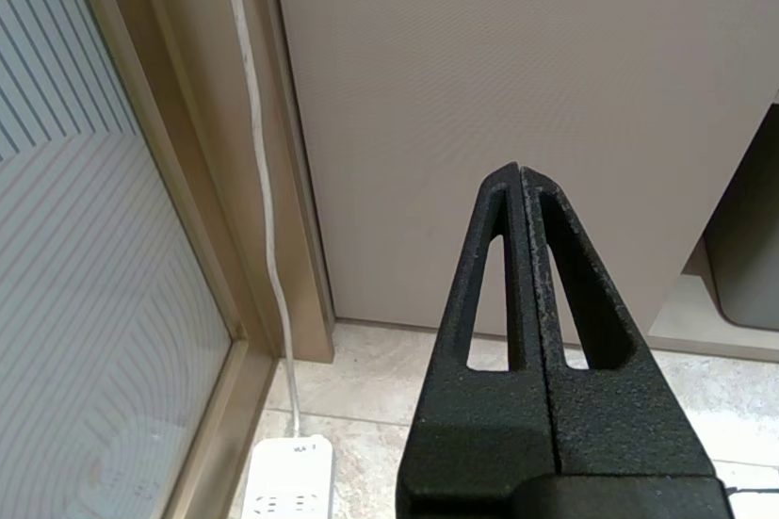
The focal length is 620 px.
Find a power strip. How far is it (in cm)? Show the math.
Position in the image: (288, 489)
Opposite edges: (247, 481), (332, 481)
Apparent size = 332 - 247 = 85 px
Physical size ≈ 9.8 cm
Depth = focal length × physical size / apparent size = 620 × 9.8 / 85 = 71.5 cm
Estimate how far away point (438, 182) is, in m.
0.637
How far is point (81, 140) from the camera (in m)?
0.407
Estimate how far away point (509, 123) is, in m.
0.565
